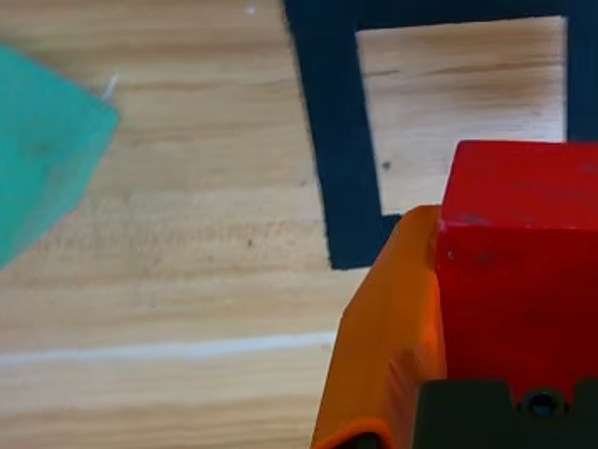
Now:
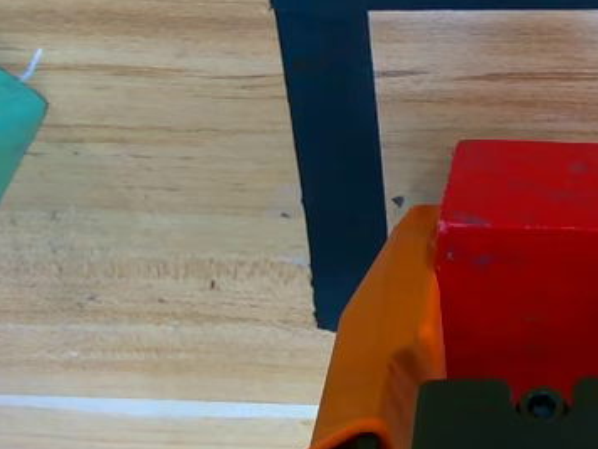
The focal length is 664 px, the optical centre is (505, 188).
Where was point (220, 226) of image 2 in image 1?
[254, 196]
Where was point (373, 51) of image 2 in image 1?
[362, 59]
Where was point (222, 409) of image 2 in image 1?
[259, 343]
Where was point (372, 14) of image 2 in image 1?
[359, 33]
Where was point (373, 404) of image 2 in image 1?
on the gripper
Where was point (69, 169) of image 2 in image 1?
[137, 163]
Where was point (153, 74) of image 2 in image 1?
[201, 87]
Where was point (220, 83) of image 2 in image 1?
[251, 90]
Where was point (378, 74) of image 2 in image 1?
[366, 75]
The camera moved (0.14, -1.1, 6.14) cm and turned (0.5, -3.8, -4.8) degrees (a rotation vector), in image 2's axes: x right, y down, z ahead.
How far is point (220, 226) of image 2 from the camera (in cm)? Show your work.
Match in image 1: (254, 196)
Lens distortion: small
With the camera's turn undone = (254, 196) rotated by (-0.5, 3.8, 4.8) degrees = (303, 183)
Parallax in x = 303 - 220 = 83 px
Pixels from centre = 303 - 505 = -202 px
Depth = (focal length × move right - pixels from centre × move ahead) / parallax = (664 × 0.14 - (-202) × 6.14) / 83 = (92.96 - (-1240.28)) / 83 = 1333.24 / 83 = 16.1 cm
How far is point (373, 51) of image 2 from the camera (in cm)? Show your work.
Match in image 1: (362, 59)
Lens distortion: small
With the camera's turn undone = (362, 59) rotated by (-0.5, 3.8, 4.8) degrees = (418, 57)
Parallax in x = 418 - 373 = 45 px
Pixels from centre = 418 - 505 = -87 px
Depth = (focal length × move right - pixels from centre × move ahead) / parallax = (664 × 0.14 - (-87) × 6.14) / 45 = (92.96 - (-534.18)) / 45 = 627.14 / 45 = 13.9 cm
